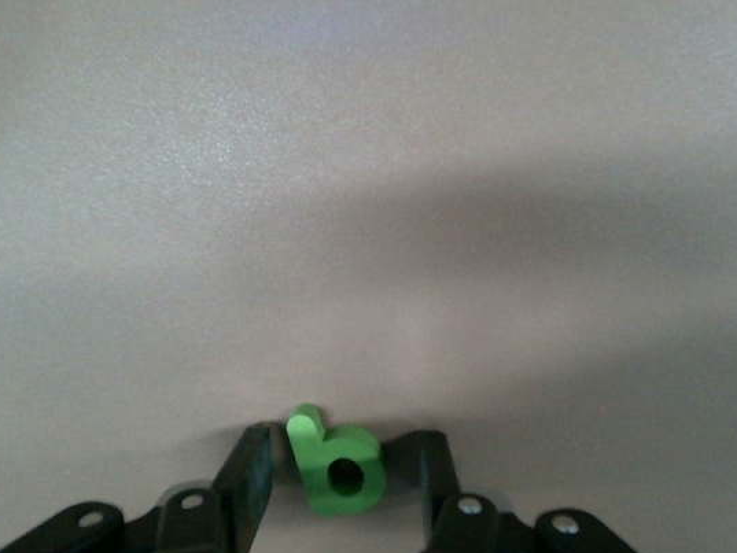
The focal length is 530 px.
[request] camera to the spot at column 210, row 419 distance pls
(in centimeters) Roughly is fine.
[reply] The depth is 16 cm.
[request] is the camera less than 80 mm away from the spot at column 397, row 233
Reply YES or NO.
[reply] NO
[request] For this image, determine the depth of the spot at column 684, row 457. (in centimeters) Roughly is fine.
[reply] 15 cm, roughly.
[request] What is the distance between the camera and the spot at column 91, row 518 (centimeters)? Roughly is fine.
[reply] Somewhere near 11 cm.
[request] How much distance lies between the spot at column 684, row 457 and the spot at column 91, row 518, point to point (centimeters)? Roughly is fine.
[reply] Approximately 15 cm.
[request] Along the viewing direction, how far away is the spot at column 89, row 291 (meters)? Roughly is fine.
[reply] Roughly 0.16 m.
